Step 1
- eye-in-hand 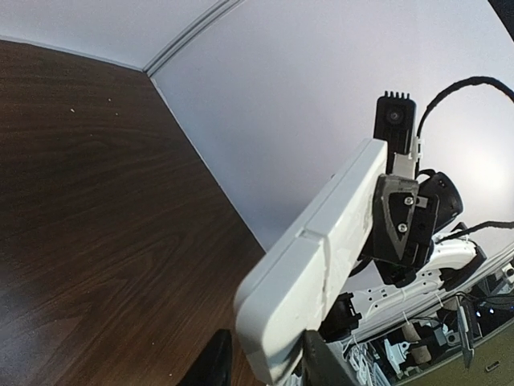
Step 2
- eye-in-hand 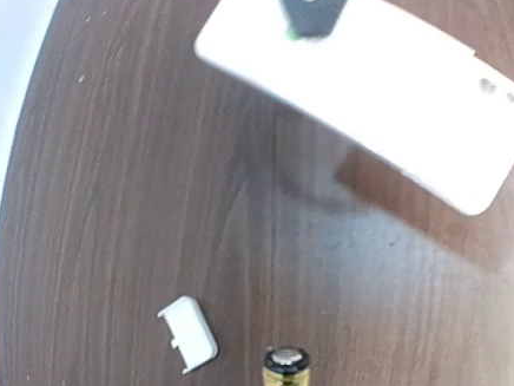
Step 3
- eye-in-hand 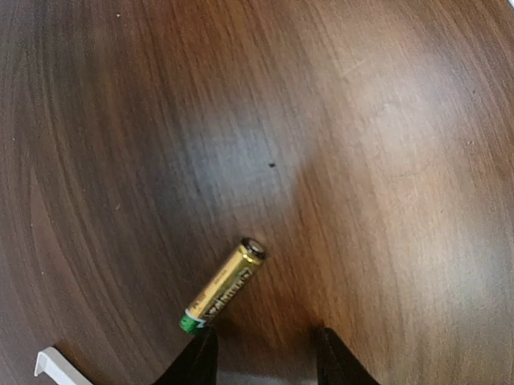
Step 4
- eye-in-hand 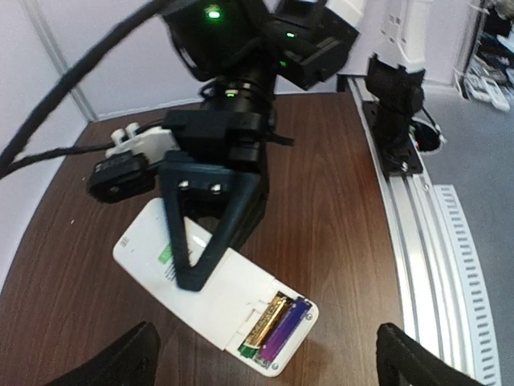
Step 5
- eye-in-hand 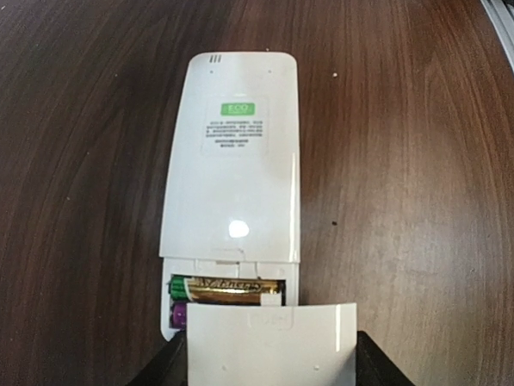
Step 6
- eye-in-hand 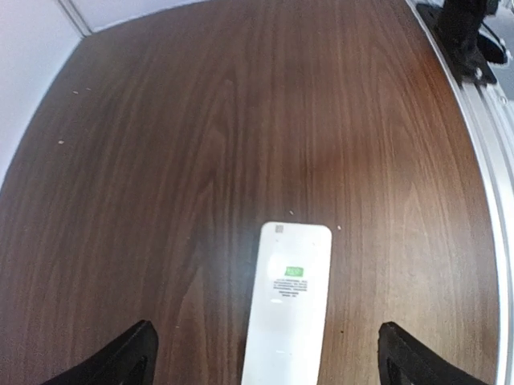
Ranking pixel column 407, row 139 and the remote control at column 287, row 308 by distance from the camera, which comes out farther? Pixel column 407, row 139
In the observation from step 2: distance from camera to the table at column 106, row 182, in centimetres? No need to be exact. 40 cm
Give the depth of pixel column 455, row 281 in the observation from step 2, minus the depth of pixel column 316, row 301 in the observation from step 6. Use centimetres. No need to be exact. 5 cm
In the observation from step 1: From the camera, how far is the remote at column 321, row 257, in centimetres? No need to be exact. 9 cm
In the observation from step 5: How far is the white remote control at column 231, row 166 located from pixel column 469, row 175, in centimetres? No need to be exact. 13 cm
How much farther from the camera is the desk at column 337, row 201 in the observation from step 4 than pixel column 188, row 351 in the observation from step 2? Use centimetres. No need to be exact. 7 cm
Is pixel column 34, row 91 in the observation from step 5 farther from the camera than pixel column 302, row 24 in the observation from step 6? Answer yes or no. No
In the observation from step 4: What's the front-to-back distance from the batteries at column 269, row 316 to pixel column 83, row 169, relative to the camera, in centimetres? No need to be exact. 36 cm
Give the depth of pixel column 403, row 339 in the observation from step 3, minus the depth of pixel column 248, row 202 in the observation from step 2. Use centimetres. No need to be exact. -23 cm
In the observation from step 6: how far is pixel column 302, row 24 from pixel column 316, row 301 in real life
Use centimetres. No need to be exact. 36 cm
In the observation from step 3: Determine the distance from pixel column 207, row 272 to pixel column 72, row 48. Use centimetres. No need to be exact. 13 cm
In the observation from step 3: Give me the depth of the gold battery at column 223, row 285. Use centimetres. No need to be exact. 9 cm
